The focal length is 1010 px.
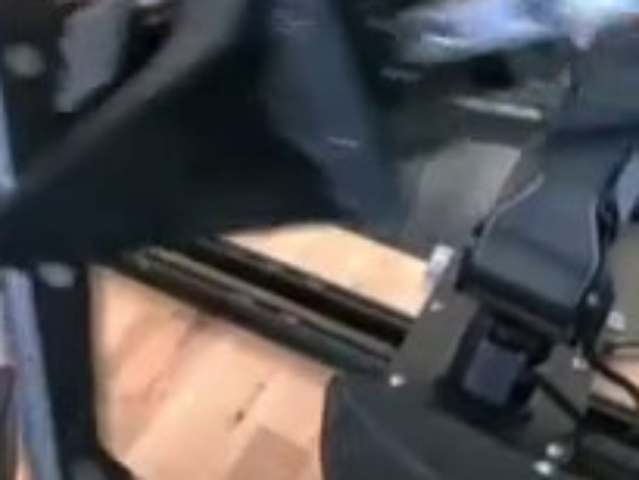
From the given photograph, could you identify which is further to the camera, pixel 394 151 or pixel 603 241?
pixel 603 241

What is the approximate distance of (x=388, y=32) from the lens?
19.9cm

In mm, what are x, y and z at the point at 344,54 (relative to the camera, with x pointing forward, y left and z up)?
(194, -4, 34)

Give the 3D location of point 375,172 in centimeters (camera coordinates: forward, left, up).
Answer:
(19.8, -0.9, 1.3)

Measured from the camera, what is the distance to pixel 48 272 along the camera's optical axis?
17.6 centimetres

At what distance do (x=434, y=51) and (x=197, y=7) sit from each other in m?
0.046

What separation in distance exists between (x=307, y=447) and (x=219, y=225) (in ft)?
1.674

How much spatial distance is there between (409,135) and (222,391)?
53.3 centimetres

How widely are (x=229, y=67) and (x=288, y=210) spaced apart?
0.101 ft

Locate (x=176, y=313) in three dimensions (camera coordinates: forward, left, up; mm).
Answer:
(774, 111, -56)

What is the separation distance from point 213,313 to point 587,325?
0.265m

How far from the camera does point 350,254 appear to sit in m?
0.906

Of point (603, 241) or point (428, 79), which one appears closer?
point (428, 79)

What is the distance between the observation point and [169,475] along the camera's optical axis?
631mm

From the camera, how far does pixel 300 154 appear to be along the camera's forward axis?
0.671 feet

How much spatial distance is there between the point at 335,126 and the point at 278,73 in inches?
0.59

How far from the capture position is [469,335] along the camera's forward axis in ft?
2.460

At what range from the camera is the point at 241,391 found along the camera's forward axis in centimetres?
71.9

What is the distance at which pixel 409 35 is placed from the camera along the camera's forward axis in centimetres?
19.9

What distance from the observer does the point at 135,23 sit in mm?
213
